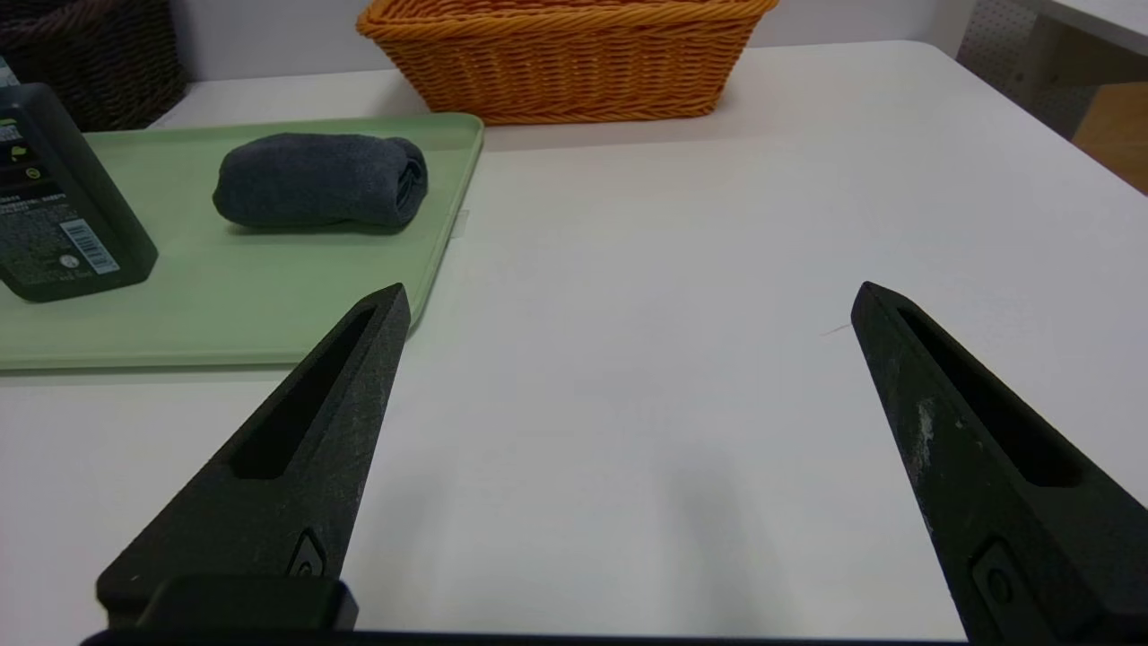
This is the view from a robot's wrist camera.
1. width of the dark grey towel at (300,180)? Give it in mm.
Roughly 51 mm.
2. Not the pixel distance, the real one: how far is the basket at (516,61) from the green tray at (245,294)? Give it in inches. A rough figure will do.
~9 in
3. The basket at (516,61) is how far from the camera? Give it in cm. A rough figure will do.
I'd say 41 cm.
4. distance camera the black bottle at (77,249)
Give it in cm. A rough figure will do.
That's 30 cm.
